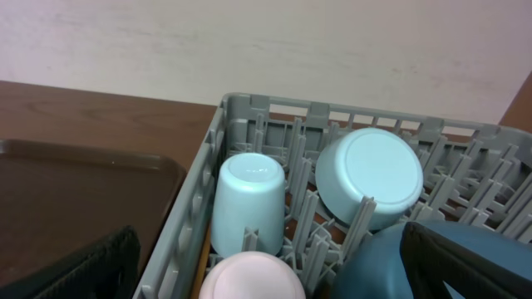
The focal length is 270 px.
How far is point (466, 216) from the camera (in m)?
0.341
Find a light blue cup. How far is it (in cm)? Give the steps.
Pixel: (250, 189)
Edge pixels: (213, 204), (283, 206)
Span in the image = sqrt((283 - 213)**2 + (206 - 204)**2) = 70 px
True span ~ 6.1 cm
Distance from the camera = focal length * true span / span in the image = 270 * 6.1 / 70 = 23.5 cm
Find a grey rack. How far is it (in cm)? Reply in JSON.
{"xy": [477, 190], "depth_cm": 38.5}
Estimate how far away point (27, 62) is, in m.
0.574
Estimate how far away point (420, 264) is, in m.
0.083
